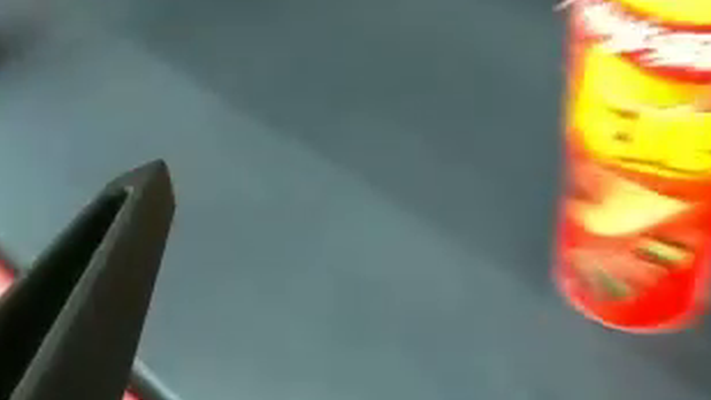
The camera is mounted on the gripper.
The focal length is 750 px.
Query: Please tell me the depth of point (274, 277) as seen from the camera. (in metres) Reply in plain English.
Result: Point (274, 277) sits about 0.361 m away.
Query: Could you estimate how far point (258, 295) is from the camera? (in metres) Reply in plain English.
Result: It's roughly 0.356 m from the lens.
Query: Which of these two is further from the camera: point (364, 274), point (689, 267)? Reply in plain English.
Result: Point (364, 274) is more distant.
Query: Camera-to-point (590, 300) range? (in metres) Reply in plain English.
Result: Roughly 0.309 m.
